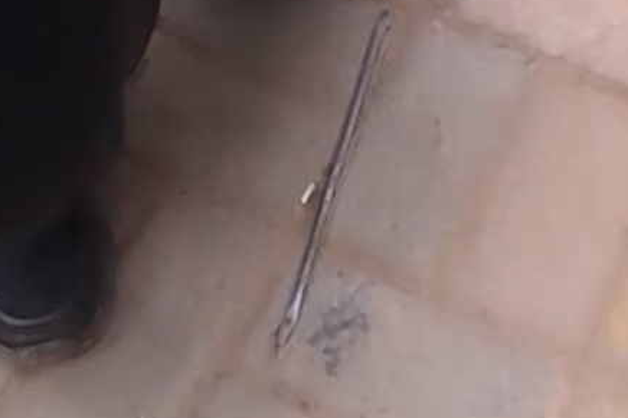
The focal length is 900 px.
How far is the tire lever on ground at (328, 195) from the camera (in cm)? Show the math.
Opposite edges: (380, 10), (274, 347)
Physical size: about 23.8 cm
Apparent size = sqrt((380 - 274)^2 + (347 - 10)^2) = 353 px
Distance = focal length * physical size / apparent size = 900 * 23.8 / 353 = 60.7 cm
